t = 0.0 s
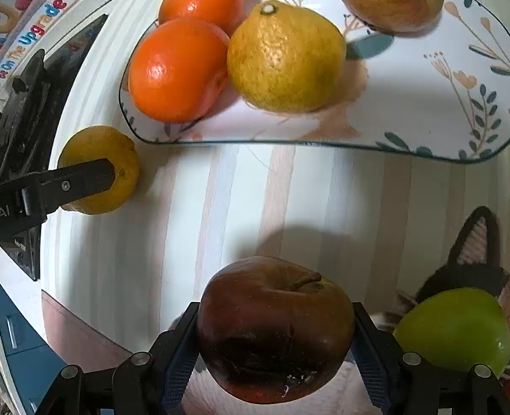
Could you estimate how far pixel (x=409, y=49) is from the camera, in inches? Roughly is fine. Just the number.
5

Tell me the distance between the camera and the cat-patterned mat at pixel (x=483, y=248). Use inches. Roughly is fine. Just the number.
4

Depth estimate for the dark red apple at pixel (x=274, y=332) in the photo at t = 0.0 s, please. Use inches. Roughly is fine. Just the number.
3

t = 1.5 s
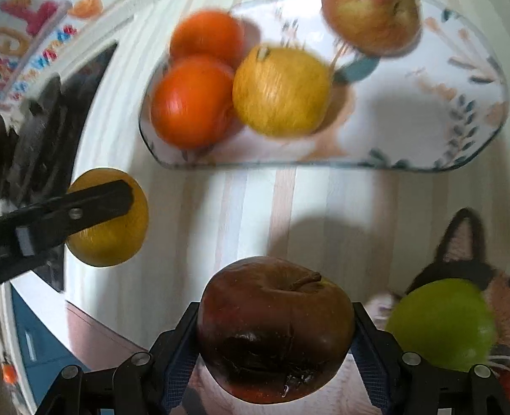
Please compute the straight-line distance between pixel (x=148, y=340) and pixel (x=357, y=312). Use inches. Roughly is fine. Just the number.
8

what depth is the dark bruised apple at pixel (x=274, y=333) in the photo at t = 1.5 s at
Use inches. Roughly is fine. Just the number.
3

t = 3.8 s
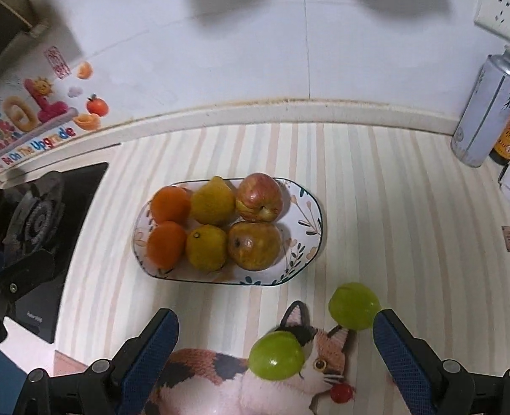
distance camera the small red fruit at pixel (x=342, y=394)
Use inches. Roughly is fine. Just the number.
9

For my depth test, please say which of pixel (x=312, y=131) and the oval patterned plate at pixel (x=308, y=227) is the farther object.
pixel (x=312, y=131)

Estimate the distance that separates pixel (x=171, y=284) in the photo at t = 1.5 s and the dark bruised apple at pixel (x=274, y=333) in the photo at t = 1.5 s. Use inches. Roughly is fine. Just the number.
6

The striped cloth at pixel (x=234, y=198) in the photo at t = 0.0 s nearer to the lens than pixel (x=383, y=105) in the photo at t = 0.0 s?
no

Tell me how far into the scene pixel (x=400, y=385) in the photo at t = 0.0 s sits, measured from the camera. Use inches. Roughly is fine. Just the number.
2

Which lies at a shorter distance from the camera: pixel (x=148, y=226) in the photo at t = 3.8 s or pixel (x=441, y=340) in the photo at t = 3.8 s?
pixel (x=441, y=340) in the photo at t = 3.8 s

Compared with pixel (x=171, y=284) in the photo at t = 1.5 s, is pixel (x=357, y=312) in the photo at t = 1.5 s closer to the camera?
yes

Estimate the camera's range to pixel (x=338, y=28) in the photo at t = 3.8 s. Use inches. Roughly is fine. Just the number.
12

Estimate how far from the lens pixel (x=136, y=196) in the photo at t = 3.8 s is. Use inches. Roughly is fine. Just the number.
18

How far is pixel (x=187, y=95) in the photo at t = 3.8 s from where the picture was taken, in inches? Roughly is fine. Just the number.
18

